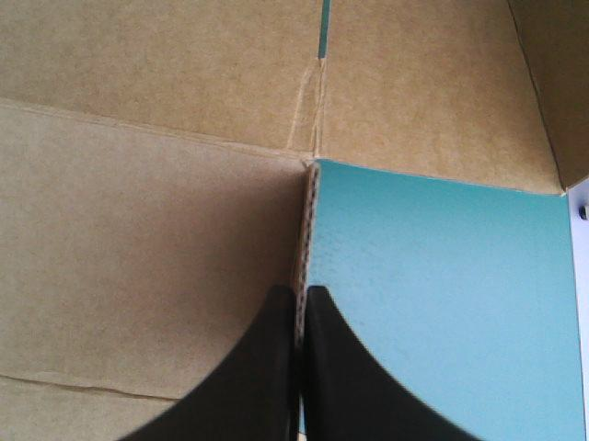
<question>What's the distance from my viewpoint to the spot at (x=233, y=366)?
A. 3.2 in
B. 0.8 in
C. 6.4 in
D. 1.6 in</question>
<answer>A. 3.2 in</answer>
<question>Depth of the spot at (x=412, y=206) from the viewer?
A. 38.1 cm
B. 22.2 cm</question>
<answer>A. 38.1 cm</answer>
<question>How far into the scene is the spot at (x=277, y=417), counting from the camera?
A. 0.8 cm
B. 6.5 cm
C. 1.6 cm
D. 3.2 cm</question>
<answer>B. 6.5 cm</answer>
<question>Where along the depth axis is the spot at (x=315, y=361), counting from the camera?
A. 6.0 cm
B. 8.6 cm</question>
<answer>B. 8.6 cm</answer>
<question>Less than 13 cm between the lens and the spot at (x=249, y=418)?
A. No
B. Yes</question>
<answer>B. Yes</answer>
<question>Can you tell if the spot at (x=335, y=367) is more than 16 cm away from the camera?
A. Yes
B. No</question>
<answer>B. No</answer>
